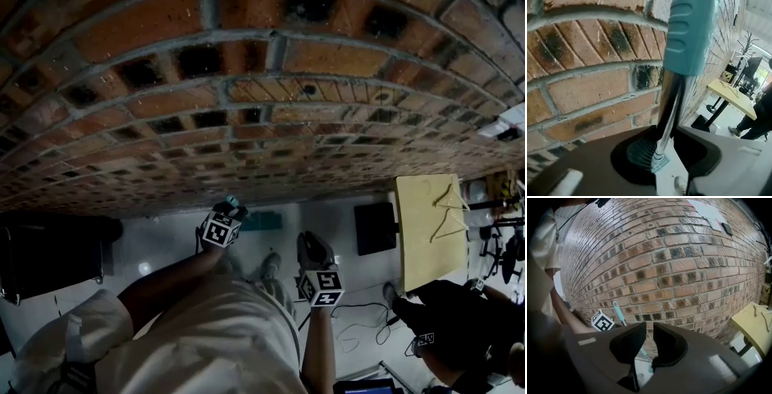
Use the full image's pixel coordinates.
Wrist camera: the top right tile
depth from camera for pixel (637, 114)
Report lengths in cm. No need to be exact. Around 20 centimeters.
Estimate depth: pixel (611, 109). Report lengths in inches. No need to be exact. Around 5 inches.
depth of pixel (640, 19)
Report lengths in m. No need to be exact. Around 0.07 meters.
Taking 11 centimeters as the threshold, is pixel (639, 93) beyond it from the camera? Yes.
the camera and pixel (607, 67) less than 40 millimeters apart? No.
